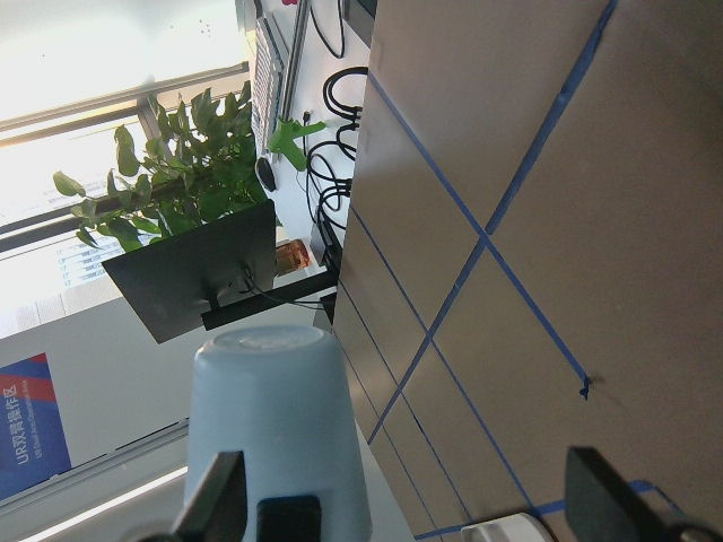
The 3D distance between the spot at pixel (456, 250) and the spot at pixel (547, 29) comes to 9.8 inches.
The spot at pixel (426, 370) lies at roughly 29.9 inches from the camera.
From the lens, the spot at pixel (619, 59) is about 11.8 inches away.
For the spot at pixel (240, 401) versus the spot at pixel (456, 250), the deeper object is the spot at pixel (456, 250).
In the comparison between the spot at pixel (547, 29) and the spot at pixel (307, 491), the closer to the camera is the spot at pixel (307, 491).
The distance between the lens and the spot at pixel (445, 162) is 20.0 inches.
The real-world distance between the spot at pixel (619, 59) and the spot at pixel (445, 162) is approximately 8.6 inches.
